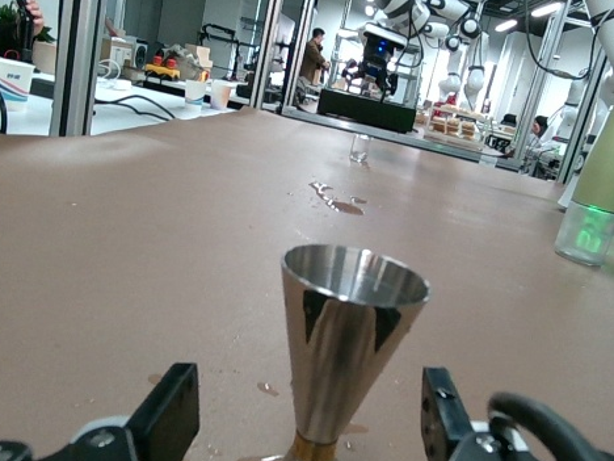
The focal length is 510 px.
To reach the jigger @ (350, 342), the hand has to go right.
